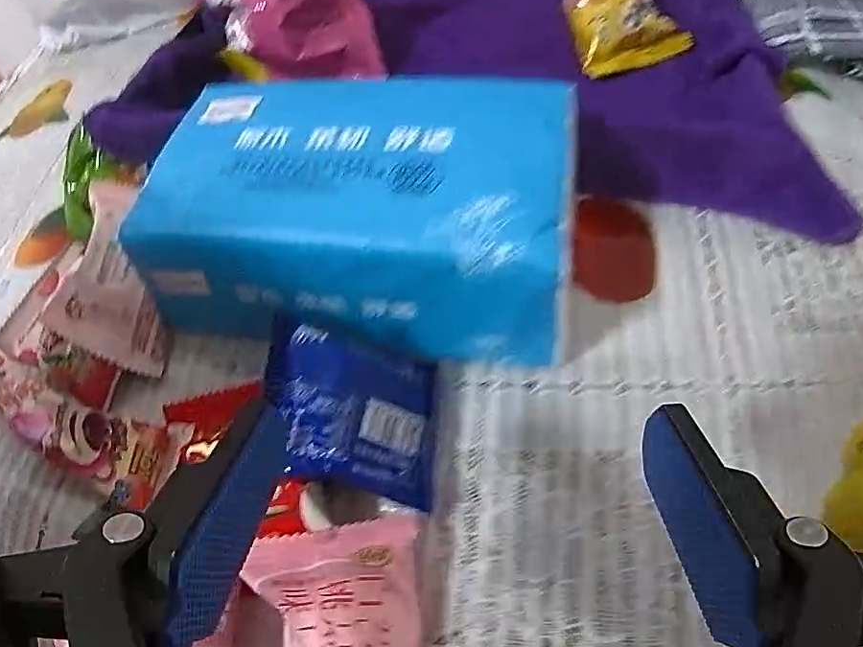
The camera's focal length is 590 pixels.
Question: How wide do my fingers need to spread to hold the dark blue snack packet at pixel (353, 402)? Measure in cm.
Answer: 5.5 cm

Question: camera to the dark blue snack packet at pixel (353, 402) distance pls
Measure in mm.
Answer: 170 mm

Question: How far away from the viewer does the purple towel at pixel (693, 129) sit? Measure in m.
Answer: 0.218 m

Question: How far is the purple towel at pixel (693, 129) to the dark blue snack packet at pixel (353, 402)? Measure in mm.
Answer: 162 mm

